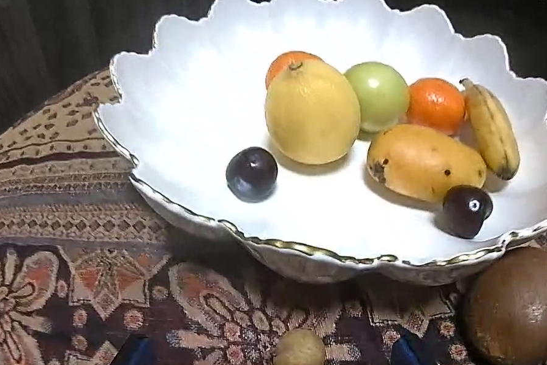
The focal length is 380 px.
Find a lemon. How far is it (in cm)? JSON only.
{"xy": [312, 110], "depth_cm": 18.7}
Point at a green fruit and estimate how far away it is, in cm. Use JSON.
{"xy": [377, 96], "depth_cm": 21.5}
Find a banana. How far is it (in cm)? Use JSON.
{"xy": [491, 126], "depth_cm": 19.7}
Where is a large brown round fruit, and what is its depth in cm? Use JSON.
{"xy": [519, 307], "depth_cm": 13.4}
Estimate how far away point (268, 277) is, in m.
0.19
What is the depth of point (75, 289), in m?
0.18
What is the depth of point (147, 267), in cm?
18.9
